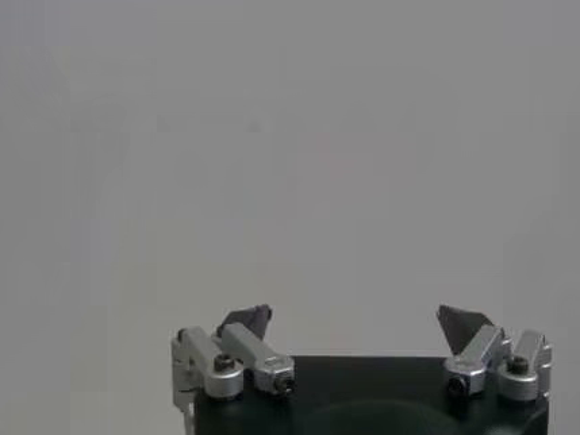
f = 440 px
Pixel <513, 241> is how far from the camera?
Estimated at 15.6 in.

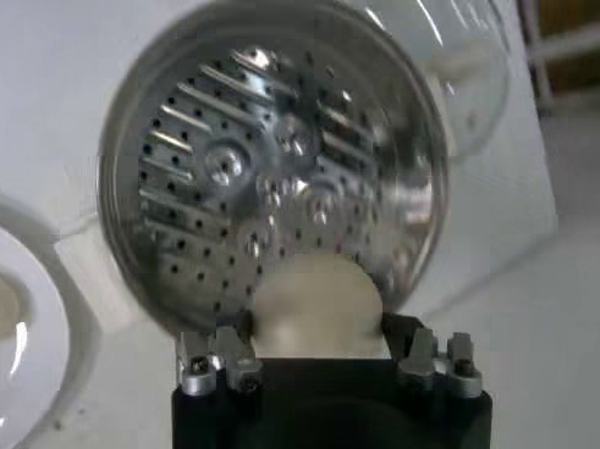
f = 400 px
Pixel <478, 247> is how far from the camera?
Estimated at 25.9 in.

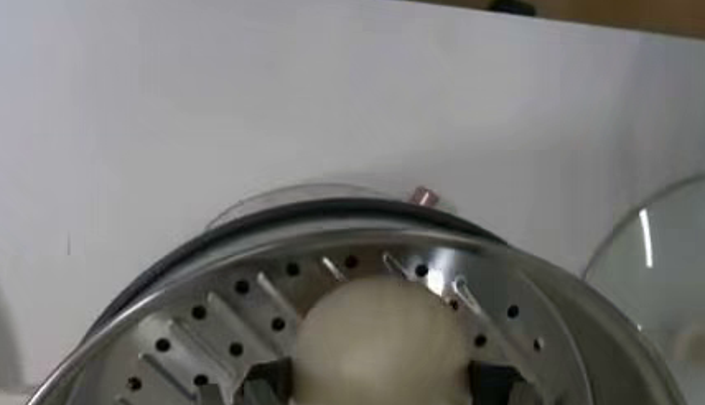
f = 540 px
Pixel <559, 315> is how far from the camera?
Estimated at 10.9 in.

